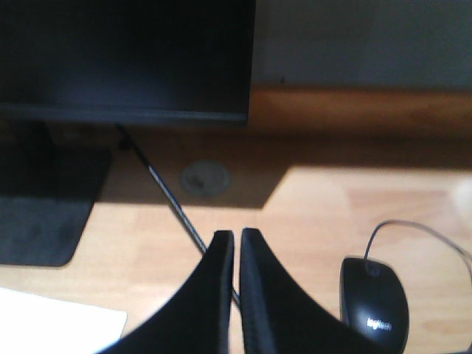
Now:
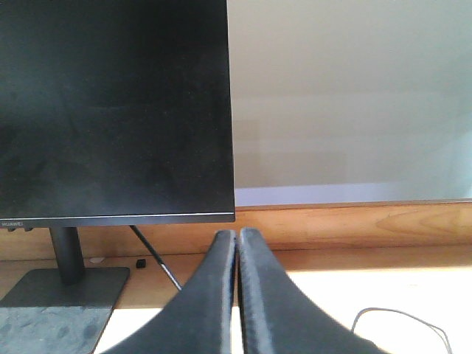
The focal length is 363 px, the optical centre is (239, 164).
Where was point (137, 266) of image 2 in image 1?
[120, 147]
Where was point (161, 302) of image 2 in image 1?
[149, 197]
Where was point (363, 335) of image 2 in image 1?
[381, 252]
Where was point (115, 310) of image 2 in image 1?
[96, 204]
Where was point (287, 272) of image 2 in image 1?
[298, 167]
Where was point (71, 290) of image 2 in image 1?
[41, 177]
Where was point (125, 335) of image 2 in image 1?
[108, 238]
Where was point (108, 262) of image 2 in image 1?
[84, 140]
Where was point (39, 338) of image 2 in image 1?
[5, 240]
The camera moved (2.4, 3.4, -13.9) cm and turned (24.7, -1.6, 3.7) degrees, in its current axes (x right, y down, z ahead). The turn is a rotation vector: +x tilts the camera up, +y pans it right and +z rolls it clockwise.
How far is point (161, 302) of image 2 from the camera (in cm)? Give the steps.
Match in image 1: (149, 197)
Lens distortion: small
Without the rotation = (149, 197) rotated by (-24.7, 1.6, -3.7) degrees = (155, 378)
Shift in y = 378 - 302 = 76 px
Pixels from centre = 378 - 164 = 214 px
Depth = (focal length × move down - pixels from centre × move ahead) / shift = (363 × 3.4 - 214 × (-13.9)) / 76 = (1234.2 - (-2974.6)) / 76 = 4208.8 / 76 = 55.4 cm
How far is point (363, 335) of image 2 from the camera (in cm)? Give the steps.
Match in image 1: (381, 252)
Lens distortion: small
Without the rotation = (381, 252) rotated by (-24.7, 1.6, -3.7) degrees = (440, 440)
Shift in y = 440 - 335 = 105 px
Pixels from centre = 440 - 164 = 276 px
Depth = (focal length × move down - pixels from centre × move ahead) / shift = (363 × 3.4 - 276 × (-13.9)) / 105 = (1234.2 - (-3836.4)) / 105 = 5070.6 / 105 = 48.3 cm
